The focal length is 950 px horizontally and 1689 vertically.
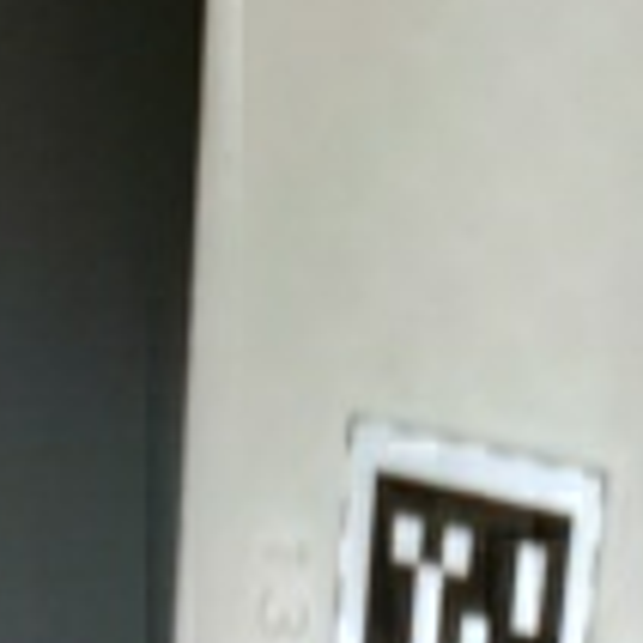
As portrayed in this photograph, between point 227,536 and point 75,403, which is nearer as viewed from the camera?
point 227,536

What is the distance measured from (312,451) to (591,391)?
27 mm

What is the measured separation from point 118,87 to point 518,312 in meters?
0.06

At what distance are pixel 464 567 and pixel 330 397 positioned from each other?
1.6cm

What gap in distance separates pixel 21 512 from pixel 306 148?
2.33 inches

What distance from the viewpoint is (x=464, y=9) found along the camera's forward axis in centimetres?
8.7

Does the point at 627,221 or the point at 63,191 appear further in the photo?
the point at 63,191

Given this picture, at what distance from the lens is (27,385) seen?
0.13 m

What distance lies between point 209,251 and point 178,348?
0.04 metres

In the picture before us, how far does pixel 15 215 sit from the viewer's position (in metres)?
0.12

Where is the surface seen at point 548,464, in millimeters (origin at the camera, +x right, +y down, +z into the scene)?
(22, 8, 89)

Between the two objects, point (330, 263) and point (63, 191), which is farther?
point (63, 191)

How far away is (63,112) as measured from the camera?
0.12 meters

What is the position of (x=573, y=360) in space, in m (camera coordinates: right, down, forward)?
(0.024, 0.002, 0.089)

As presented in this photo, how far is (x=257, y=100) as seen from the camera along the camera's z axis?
8.9 cm

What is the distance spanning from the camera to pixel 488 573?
0.09m

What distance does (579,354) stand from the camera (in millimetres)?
89

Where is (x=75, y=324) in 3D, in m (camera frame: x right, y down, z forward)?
(-0.031, 0.000, 0.126)

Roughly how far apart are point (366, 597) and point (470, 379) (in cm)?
1.6

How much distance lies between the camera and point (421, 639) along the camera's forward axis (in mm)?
91

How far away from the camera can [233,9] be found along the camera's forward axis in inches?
3.49
